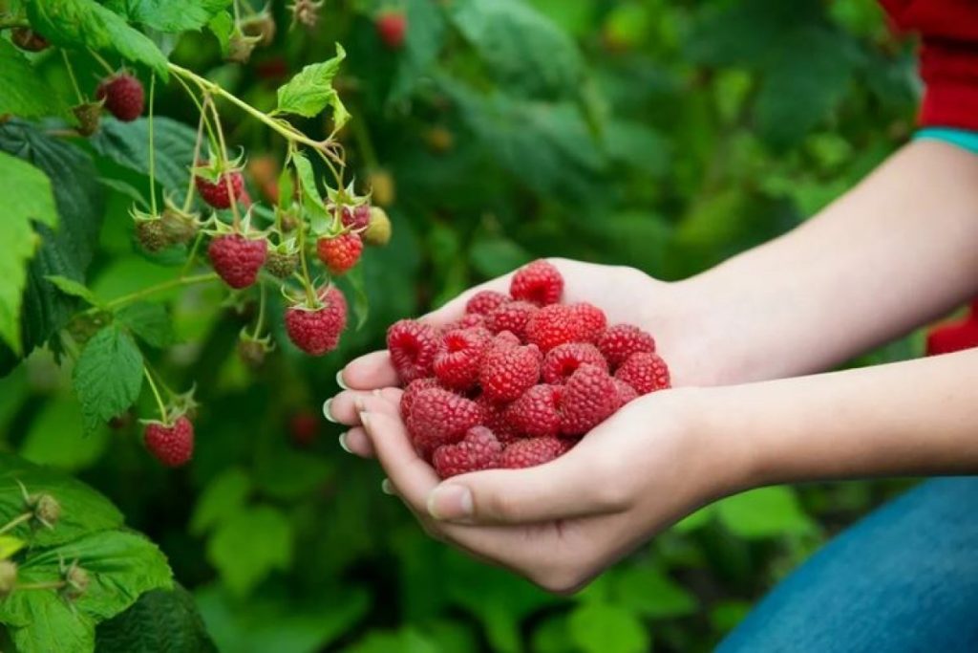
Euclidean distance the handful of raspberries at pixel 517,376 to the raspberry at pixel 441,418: 1.3 in
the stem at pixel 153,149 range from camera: 22.6 in
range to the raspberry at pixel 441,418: 22.8 in
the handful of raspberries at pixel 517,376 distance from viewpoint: 23.5 in
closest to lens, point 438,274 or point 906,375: point 906,375
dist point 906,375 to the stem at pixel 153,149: 9.6 in
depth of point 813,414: 22.4 in
